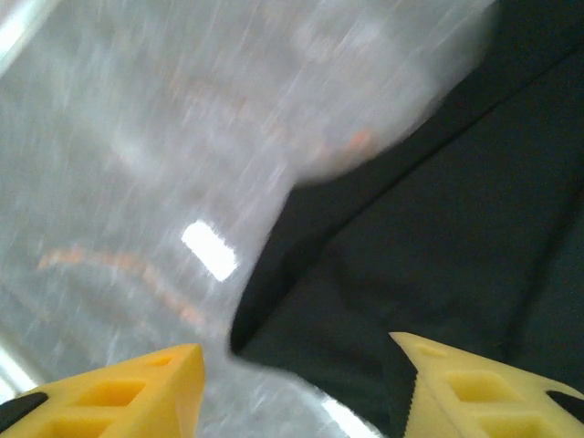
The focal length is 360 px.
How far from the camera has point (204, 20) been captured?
0.189 meters

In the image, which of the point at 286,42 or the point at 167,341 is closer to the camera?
the point at 286,42

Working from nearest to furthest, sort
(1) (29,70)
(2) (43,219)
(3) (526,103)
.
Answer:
1. (3) (526,103)
2. (1) (29,70)
3. (2) (43,219)

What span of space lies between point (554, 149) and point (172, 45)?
0.202 meters

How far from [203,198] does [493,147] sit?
156 millimetres

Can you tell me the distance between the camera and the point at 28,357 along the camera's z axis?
0.848 feet

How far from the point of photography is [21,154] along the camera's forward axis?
0.733 ft

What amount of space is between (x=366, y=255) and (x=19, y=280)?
234 mm

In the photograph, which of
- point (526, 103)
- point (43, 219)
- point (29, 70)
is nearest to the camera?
point (526, 103)

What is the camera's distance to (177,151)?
20.7 cm

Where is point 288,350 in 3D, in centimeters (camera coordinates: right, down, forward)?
(0.1, 8.0, 21.9)

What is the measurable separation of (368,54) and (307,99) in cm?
3.7

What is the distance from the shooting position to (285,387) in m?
0.228

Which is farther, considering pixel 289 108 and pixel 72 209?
pixel 72 209

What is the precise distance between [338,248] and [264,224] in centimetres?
4.5

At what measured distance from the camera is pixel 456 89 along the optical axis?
0.571ft

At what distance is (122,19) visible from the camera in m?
0.196

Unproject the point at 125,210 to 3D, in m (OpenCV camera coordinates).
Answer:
(-0.100, -0.006, 0.220)

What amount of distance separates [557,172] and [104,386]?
0.675 feet

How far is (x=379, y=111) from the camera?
0.184 meters

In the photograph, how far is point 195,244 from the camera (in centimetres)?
21.7

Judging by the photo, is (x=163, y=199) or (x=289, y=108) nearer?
(x=289, y=108)

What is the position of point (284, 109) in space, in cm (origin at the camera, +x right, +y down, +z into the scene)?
(-0.2, -5.9, 19.2)
